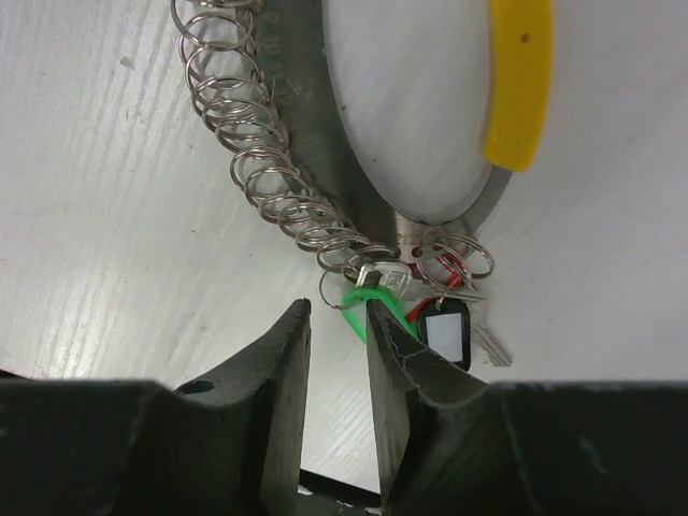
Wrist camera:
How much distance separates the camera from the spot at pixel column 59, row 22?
0.122 meters
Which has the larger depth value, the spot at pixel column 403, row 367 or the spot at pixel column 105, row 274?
the spot at pixel column 105, row 274
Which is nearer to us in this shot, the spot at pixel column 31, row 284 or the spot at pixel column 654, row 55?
the spot at pixel column 654, row 55
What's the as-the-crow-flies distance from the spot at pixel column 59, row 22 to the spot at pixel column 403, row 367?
0.137 meters
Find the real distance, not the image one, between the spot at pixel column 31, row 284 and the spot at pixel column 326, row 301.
0.116 meters
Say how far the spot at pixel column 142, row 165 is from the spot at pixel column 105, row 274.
0.049 meters
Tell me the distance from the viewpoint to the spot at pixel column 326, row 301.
0.171 meters
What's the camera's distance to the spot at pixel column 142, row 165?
0.143 meters
